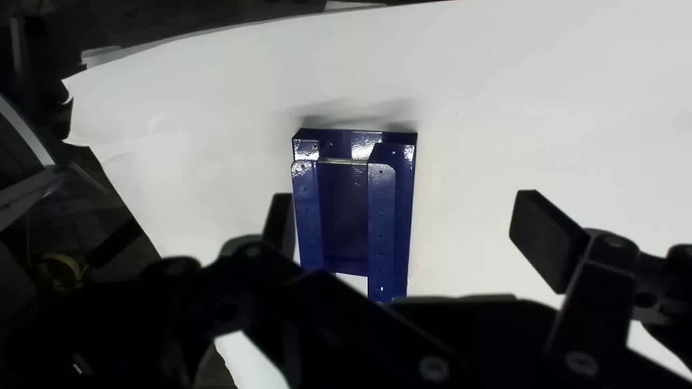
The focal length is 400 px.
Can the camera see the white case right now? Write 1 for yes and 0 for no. 0
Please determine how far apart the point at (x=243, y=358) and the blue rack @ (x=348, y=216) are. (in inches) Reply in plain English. About 12.7 in.
